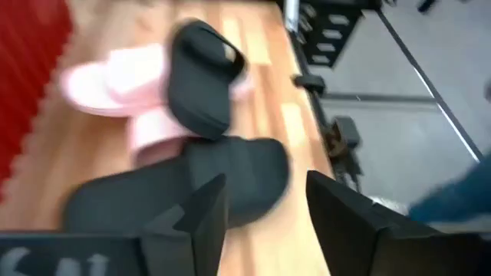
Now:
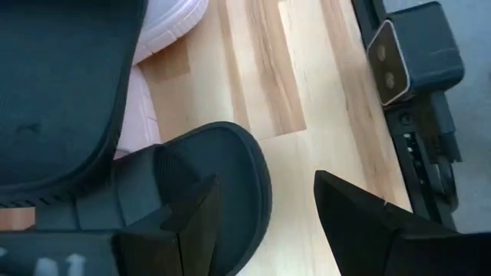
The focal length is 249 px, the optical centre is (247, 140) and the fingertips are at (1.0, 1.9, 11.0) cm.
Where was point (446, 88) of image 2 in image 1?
[354, 147]
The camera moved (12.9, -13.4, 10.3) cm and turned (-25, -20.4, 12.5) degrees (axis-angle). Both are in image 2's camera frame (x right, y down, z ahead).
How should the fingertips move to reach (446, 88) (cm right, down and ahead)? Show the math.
In image 1: (354, 147)
Lens distortion: small
Corrected for the turn = (354, 147) rotated by (25, 20.4, -12.5) degrees = (495, -32)
Shift in y = -32 − 88 = -120 px
Pixels from centre = -32 − 140 = -172 px
Depth = (focal length × move down − pixels from centre × move ahead) / shift = (249 × (-13.4) − (-172) × 10.3) / (-120) = (-3336.6 − (-1771.6)) / (-120) = -1565 / (-120) = 13.0 cm
Right of the camera = (x − centre x) × depth / focal length = (446 − 247) × 13.0 / 249 = 10.4 cm
Down from the camera = (y − centre y) × depth / focal length = (88 − 140) × 13.0 / 249 = -2.7 cm
Offset = (right, down, depth) − fingertips = (10.4, -2.7, 13.0) − (1.0, 1.9, 11.0) = (9.4, -4.6, 2.0) cm
Between the fingers? no
